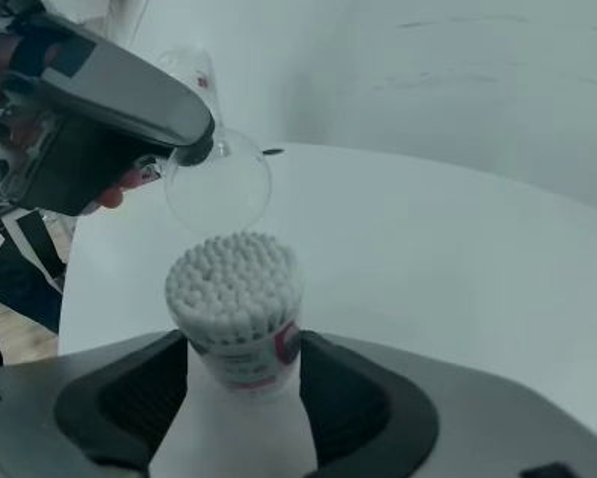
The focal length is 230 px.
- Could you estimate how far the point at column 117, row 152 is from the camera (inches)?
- 3.6 inches
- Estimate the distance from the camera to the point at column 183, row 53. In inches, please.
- 39.2 inches
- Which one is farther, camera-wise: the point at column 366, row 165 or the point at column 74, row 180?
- the point at column 366, row 165
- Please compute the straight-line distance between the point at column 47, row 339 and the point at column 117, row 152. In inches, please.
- 68.7 inches
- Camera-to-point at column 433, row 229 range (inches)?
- 9.7 inches
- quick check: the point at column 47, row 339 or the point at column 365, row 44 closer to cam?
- the point at column 365, row 44
